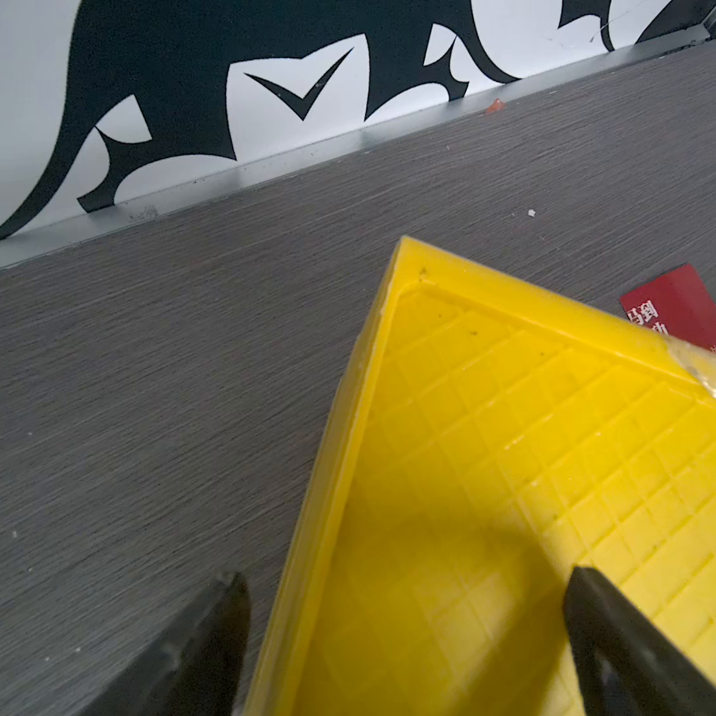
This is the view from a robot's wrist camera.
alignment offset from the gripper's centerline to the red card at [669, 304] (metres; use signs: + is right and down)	[0.257, 0.062]
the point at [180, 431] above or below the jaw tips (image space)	above
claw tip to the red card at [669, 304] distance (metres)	0.418
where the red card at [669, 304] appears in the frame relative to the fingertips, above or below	above
